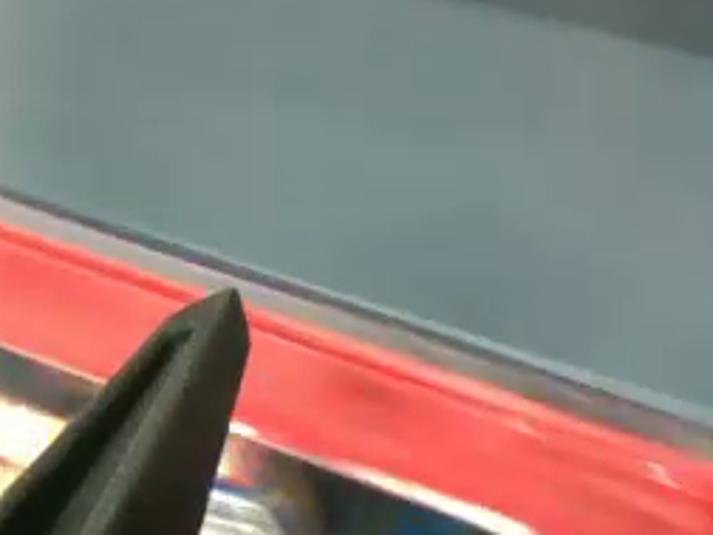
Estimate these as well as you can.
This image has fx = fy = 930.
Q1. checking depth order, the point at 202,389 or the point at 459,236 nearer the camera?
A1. The point at 202,389.

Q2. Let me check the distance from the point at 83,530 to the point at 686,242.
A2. About 225 mm.

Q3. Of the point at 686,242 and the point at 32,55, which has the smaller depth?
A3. The point at 686,242.

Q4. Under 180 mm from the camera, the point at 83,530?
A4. Yes.

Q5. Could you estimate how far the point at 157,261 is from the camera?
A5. About 301 mm.

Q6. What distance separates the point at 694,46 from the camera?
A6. About 325 mm.

